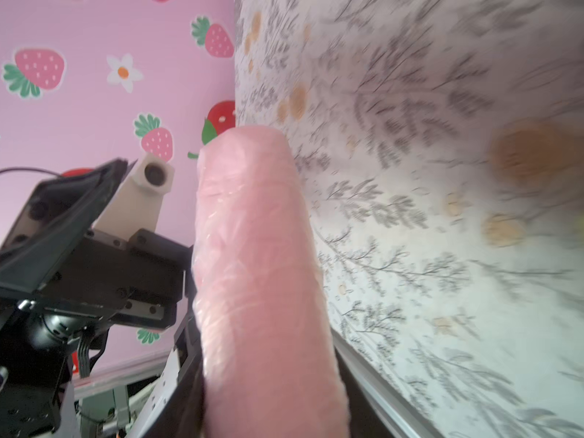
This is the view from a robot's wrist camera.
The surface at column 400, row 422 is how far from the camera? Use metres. Its depth is about 0.211 m.
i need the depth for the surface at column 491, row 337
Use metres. It's roughly 0.154 m from the lens.
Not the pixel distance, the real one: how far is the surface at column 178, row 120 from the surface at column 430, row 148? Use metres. Roughly 0.494 m in a straight line.
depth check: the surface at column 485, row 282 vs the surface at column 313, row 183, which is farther I think the surface at column 313, row 183.
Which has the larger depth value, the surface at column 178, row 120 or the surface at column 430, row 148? I'd go with the surface at column 178, row 120.
